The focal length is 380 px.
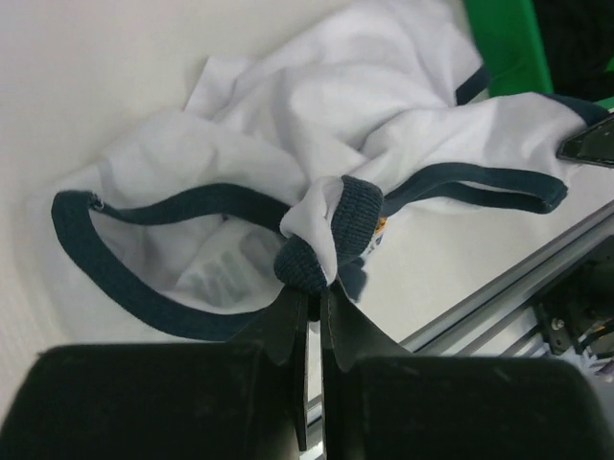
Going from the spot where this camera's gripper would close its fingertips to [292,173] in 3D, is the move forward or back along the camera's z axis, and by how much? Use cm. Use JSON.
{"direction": "forward", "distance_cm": 3.9}

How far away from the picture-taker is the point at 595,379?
0.431 meters

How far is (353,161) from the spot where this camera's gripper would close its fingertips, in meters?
0.078

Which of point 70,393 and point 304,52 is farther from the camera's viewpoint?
point 304,52

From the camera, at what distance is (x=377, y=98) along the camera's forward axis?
217 millimetres

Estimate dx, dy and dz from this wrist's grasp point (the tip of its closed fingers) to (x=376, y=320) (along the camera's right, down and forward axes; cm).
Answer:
(5.0, 5.2, 14.9)

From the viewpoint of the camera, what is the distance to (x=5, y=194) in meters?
0.194

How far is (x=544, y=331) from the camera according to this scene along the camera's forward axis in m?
0.393

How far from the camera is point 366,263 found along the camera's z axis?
293mm

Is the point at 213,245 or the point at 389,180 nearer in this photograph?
the point at 213,245

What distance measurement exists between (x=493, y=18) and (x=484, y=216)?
18.8 centimetres

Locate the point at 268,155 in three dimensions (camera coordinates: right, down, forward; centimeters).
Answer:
(-2.2, -3.8, 19.2)

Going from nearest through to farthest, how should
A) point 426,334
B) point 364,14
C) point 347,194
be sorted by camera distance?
1. point 347,194
2. point 364,14
3. point 426,334

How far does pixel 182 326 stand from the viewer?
18.0 centimetres

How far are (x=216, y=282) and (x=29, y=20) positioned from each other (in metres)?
0.179

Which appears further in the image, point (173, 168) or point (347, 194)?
point (173, 168)

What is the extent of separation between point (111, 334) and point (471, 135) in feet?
0.822

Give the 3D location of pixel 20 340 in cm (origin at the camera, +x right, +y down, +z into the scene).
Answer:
(-15.1, 5.7, 19.2)

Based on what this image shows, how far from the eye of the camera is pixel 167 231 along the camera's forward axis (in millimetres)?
208

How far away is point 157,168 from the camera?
0.644ft

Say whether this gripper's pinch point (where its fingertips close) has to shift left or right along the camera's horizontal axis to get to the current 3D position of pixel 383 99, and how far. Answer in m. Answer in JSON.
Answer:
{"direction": "right", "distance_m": 0.041}

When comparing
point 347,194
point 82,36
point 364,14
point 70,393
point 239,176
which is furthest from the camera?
point 364,14

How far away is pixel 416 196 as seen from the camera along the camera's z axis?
0.268 meters

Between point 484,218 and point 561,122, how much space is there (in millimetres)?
130

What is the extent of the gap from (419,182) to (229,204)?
125mm

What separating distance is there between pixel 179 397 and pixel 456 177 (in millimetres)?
248

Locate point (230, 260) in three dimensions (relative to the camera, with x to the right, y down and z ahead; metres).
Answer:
(-0.041, 0.015, 0.188)
